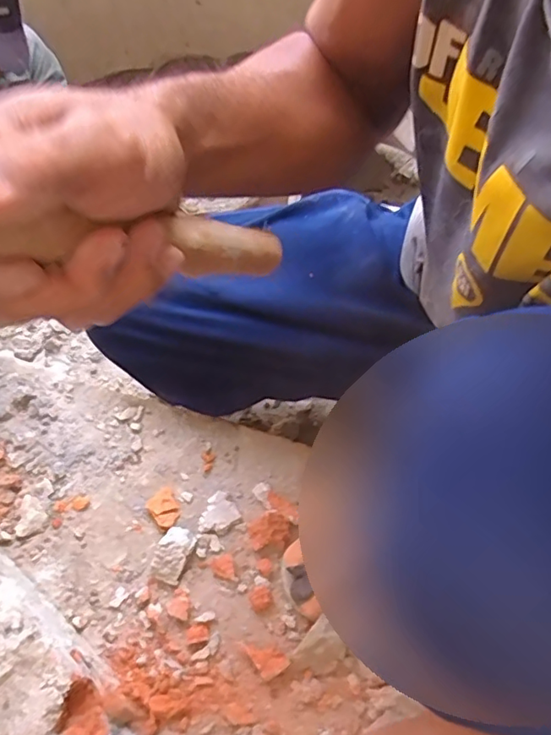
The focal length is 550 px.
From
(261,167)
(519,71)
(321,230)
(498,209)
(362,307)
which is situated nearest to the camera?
(519,71)

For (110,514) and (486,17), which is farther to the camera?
(110,514)

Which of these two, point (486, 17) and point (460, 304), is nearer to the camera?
point (486, 17)

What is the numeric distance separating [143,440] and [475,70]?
476 mm

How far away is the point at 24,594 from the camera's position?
0.487 m

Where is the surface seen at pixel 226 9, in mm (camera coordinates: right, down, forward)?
(-131, -950, 1448)

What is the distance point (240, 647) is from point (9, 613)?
222 millimetres

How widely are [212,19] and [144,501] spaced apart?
1.421 m

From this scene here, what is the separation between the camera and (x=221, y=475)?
0.598 meters

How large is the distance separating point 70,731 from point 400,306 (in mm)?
448

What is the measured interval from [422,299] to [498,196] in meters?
0.211

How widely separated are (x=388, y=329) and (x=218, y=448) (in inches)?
9.59

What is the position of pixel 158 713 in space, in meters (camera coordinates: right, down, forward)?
(-0.109, 0.323, 0.510)

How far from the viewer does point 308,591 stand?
0.540m

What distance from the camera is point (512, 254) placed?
264mm

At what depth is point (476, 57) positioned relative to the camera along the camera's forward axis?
9.93 inches

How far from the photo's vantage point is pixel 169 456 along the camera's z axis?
1.960 ft

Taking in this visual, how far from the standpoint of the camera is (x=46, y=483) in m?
0.581

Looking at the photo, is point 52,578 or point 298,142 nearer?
point 298,142

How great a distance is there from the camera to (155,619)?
1.781ft

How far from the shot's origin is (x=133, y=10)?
1.570m

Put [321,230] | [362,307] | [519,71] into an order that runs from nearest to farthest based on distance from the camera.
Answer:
1. [519,71]
2. [362,307]
3. [321,230]

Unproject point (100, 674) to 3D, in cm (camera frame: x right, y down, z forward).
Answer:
(-16.2, 28.6, 50.8)
